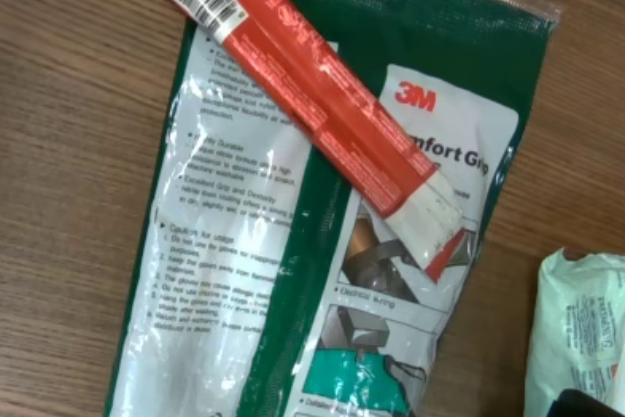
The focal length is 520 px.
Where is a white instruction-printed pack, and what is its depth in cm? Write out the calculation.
Position in the image: (290, 312)
Endpoints: (146, 218), (457, 297)
Size in the image = √((457 - 146)² + (297 - 218)²) = 321 px
True size ≈ 12.4 cm
Distance = focal length × true size / size in the image = 520 × 12.4 / 321 = 20.1 cm
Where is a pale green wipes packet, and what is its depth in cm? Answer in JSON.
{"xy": [608, 341], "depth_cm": 20.6}
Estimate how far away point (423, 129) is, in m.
0.19
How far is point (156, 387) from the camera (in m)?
0.19
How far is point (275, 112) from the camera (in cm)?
18.5
